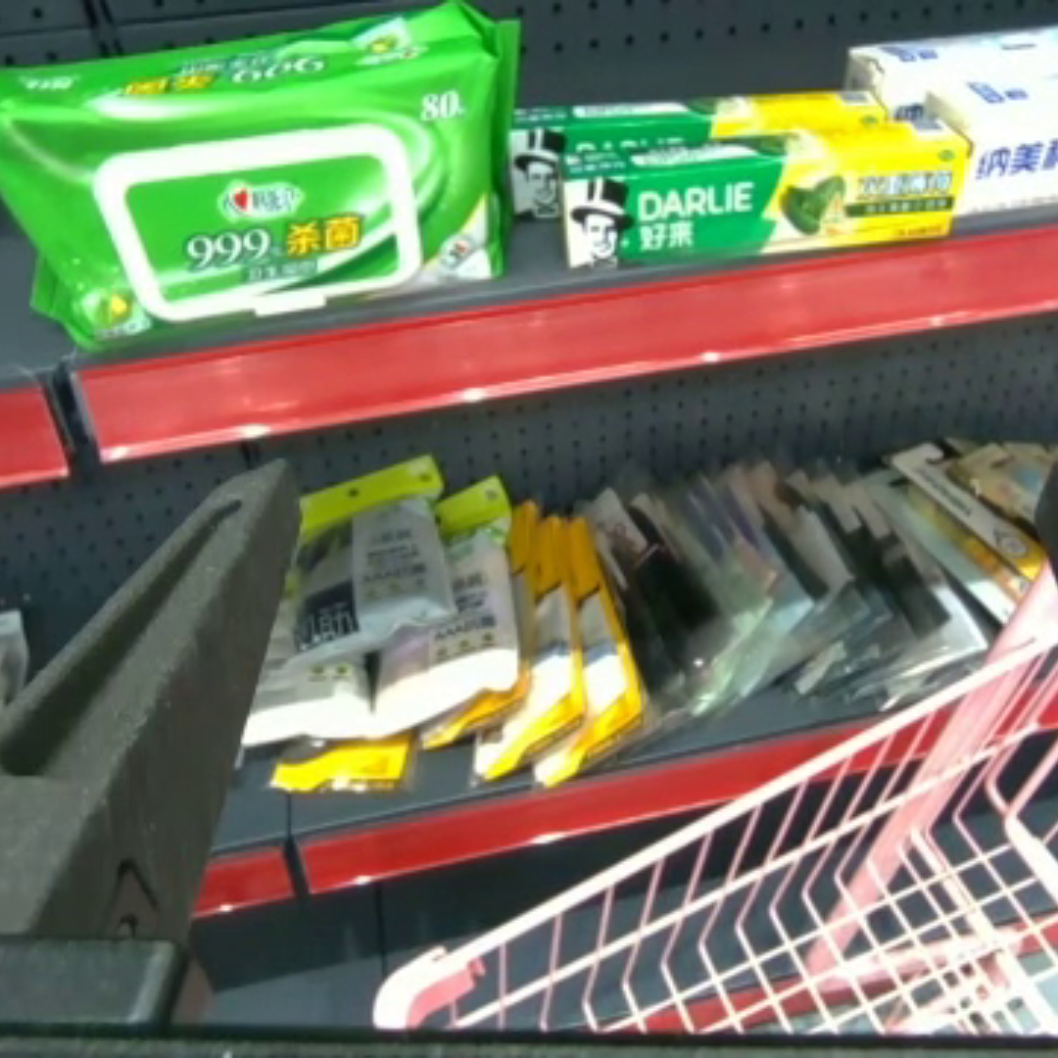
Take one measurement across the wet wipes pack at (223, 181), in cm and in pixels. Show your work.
Actual size ≈ 18.7 cm
Edge pixels: (11, 214), (505, 138)
Size in pixels = √((505 − 11)² + (214 − 138)²) = 500 px
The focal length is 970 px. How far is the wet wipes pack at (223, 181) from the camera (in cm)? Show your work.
Distance = focal length × actual size / size in pixels = 970 × 18.7 / 500 = 36.3 cm
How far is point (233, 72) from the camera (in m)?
0.358
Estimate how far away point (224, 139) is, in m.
0.346
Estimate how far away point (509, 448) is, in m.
0.845
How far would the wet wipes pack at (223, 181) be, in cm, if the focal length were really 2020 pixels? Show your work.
Distance = focal length × actual size / size in pixels = 2020 × 18.7 / 500 = 75.5 cm
